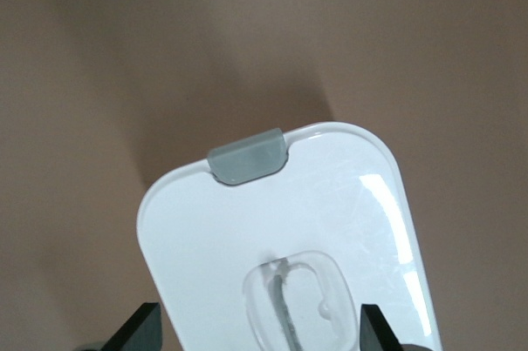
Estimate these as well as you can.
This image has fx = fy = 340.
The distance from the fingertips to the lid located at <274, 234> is five inches.
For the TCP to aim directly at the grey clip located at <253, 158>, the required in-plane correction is one inch left and three inches up.
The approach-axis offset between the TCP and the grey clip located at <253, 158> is five inches.
